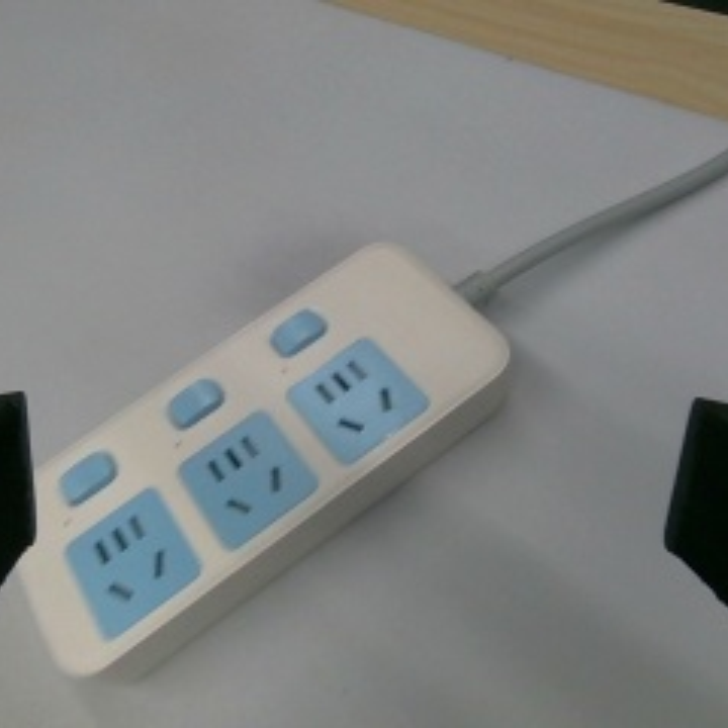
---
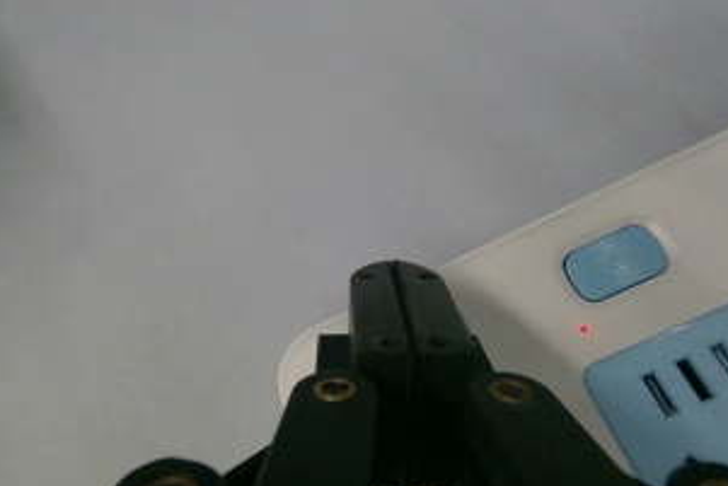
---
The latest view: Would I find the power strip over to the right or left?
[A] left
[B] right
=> [B] right
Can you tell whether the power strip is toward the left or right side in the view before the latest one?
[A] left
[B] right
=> [A] left
